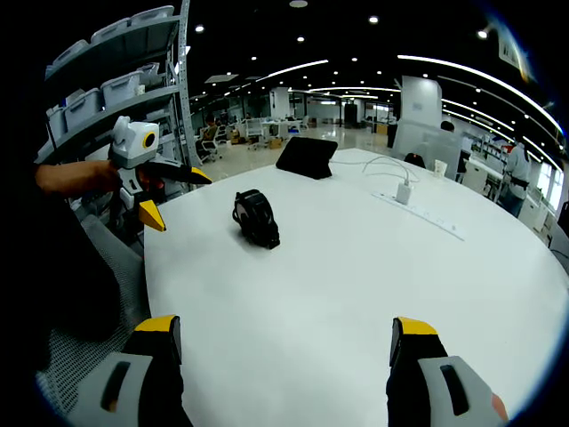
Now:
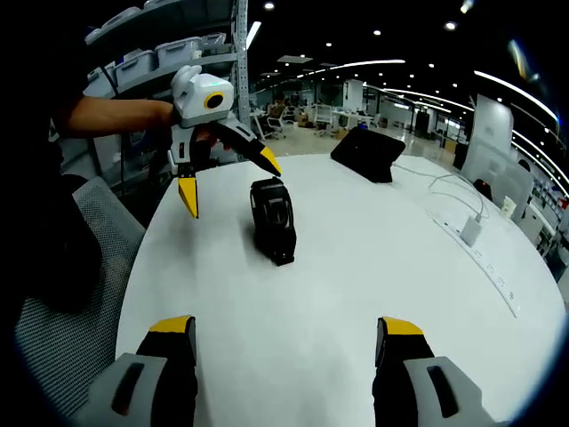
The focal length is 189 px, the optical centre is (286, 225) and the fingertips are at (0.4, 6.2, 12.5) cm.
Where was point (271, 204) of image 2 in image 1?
[258, 205]
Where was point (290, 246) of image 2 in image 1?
[276, 233]
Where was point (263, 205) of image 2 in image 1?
[252, 209]
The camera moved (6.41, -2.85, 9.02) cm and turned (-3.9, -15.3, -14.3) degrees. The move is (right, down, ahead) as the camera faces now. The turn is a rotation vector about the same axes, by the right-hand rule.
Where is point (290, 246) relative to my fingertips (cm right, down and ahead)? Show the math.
Match in image 1: (276, 233)
Lens distortion: small
Corrected for the turn = (276, 233) rotated by (3.9, 15.3, 14.3) degrees = (326, 224)
Parallax in x = 326 - 290 = 36 px
Pixels from centre = 326 - 286 = 40 px
Depth = (focal length · move right - pixels from centre · move ahead) / parallax = (189 · 6.41 - 40 · 9.02) / 36 = (1211.49 - 360.8) / 36 = 850.69 / 36 = 23.6 cm
Right of the camera = (x - centre x) · depth / focal length = (290 - 286) · 23.6 / 189 = 0.5 cm
Down from the camera = (y - centre y) · depth / focal length = (246 - 225) · 23.6 / 189 = 2.6 cm
Offset = (right, down, depth) - fingertips = (0.5, 2.6, 23.6) - (0.4, 6.2, 12.5) = (0.1, -3.6, 11.1) cm
Would the fingertips close on that exact spot? no
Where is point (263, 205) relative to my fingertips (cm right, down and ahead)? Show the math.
Match in image 1: (252, 209)
Lens distortion: small
Corrected for the turn = (252, 209) rotated by (3.9, 15.3, 14.3) degrees = (309, 195)
Parallax in x = 309 - 263 = 46 px
Pixels from centre = 309 - 286 = 23 px
Depth = (focal length · move right - pixels from centre · move ahead) / parallax = (189 · 6.41 - 23 · 9.02) / 46 = (1211.49 - 207.46) / 46 = 1004.03 / 46 = 21.8 cm
Right of the camera = (x - centre x) · depth / focal length = (263 - 286) · 21.8 / 189 = -2.7 cm
Down from the camera = (y - centre y) · depth / focal length = (205 - 225) · 21.8 / 189 = -2.3 cm
Offset = (right, down, depth) - fingertips = (-2.7, -2.3, 21.8) - (0.4, 6.2, 12.5) = (-3.1, -8.5, 9.3) cm
Would the fingertips close on that exact spot? no
